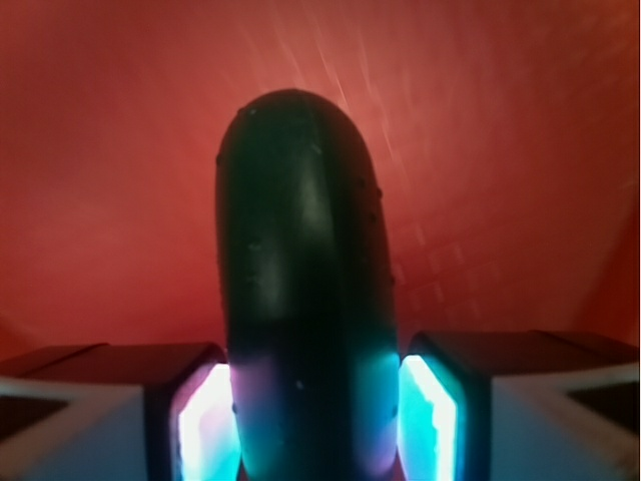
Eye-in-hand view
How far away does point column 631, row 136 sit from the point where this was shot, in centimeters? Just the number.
9.7
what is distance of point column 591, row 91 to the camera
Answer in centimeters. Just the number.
9.6
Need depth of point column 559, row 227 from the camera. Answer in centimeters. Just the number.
10.4
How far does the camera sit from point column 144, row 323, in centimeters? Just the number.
11.2
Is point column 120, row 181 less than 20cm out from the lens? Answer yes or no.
Yes.
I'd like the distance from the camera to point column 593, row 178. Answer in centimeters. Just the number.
10.1
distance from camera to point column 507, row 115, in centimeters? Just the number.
9.8
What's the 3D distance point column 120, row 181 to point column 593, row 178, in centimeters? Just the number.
15.4
